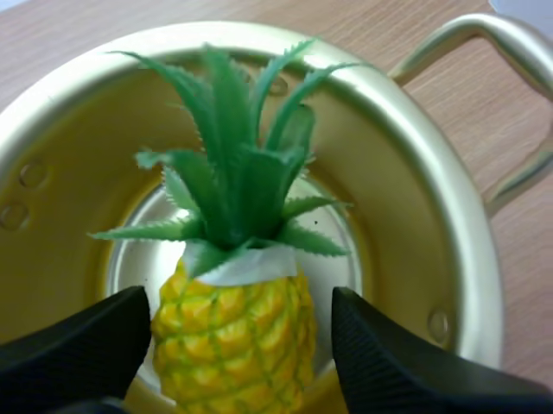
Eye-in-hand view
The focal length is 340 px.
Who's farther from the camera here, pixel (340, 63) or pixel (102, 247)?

pixel (102, 247)

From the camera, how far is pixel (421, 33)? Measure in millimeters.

approximately 192mm

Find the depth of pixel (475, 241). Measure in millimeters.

approximately 92mm

